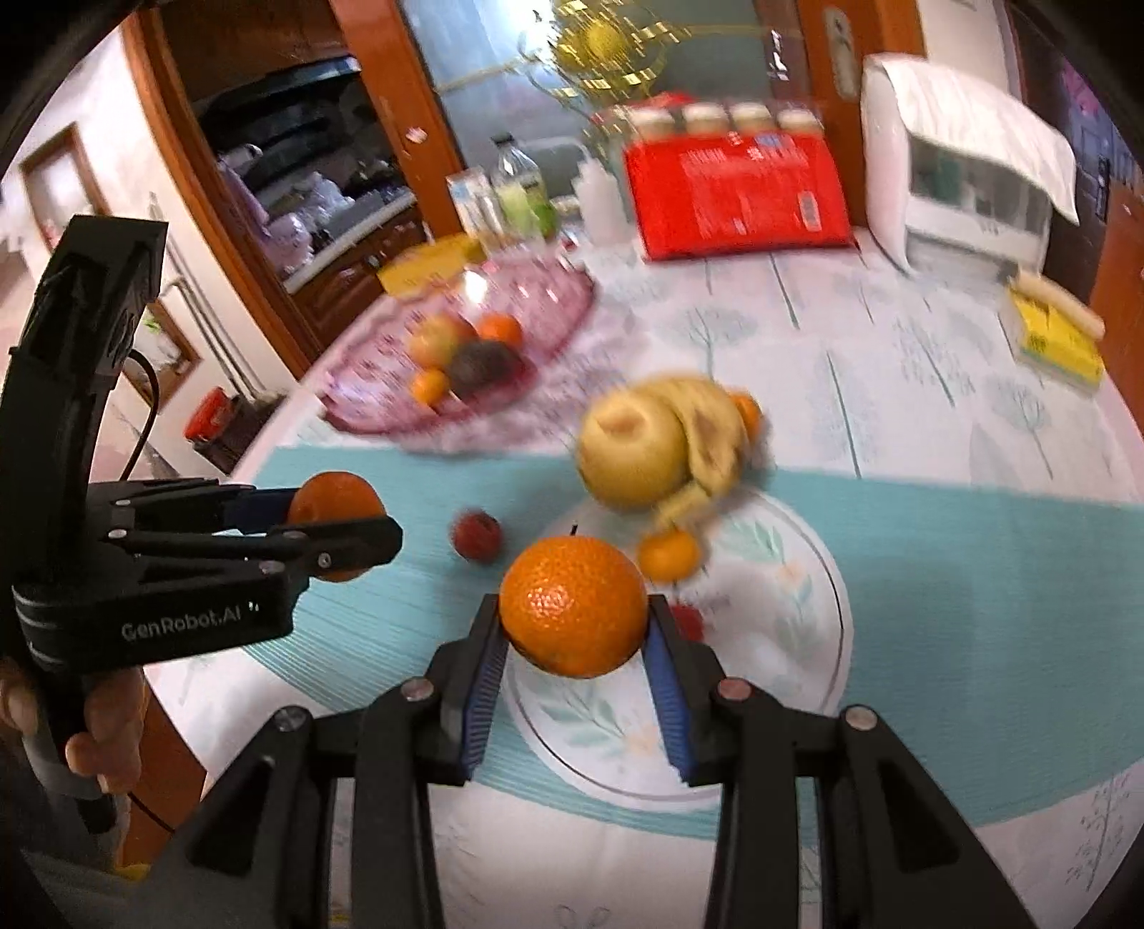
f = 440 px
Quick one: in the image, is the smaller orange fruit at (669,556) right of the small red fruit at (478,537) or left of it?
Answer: right
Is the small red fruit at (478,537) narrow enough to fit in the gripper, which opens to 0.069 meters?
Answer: Yes.
